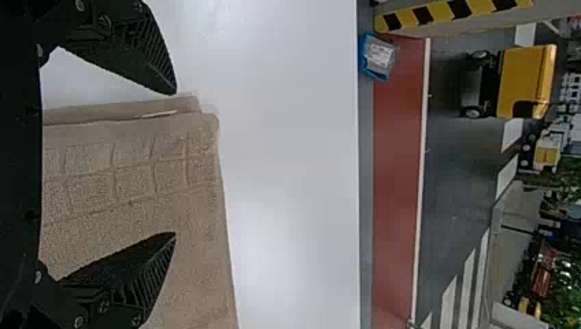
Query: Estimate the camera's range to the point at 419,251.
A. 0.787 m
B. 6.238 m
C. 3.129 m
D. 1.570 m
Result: C
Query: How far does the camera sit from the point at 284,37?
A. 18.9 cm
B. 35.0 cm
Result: B
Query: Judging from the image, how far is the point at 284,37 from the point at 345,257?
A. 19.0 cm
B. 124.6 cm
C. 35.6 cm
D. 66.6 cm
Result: C
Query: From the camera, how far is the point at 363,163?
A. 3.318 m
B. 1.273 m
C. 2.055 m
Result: C
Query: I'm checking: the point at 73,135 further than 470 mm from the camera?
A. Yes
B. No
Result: B
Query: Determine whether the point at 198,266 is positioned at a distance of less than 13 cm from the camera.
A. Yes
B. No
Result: B
